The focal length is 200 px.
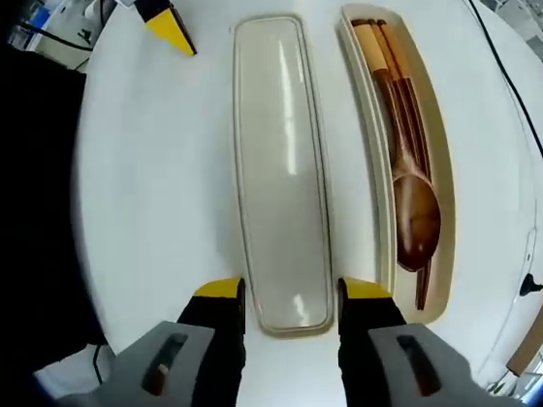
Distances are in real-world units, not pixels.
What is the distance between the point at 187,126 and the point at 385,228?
0.142 metres

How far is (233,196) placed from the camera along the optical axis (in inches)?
4.84

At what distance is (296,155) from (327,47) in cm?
8.6

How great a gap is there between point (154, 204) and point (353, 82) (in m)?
0.160

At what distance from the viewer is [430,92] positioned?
91mm

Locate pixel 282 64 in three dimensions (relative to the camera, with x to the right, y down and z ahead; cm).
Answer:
(0.6, -9.3, 11.5)

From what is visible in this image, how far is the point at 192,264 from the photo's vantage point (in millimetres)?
129

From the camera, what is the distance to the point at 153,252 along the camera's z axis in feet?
0.430

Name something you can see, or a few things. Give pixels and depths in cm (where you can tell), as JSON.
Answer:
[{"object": "black cable", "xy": [521, 101]}, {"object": "beige cutlery case", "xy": [439, 185], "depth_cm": 9.8}, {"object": "brown wooden spoon", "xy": [415, 216], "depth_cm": 9.9}]

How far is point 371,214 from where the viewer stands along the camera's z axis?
0.381 feet

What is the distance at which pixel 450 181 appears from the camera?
0.303 ft

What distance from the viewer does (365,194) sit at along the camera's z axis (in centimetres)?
11.6

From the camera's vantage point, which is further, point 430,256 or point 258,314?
point 258,314

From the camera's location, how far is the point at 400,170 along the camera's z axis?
0.340 ft

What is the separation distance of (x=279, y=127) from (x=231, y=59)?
6.6 centimetres

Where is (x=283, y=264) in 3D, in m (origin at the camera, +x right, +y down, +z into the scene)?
(0.007, 0.037, 0.123)

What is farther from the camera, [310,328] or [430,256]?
[310,328]
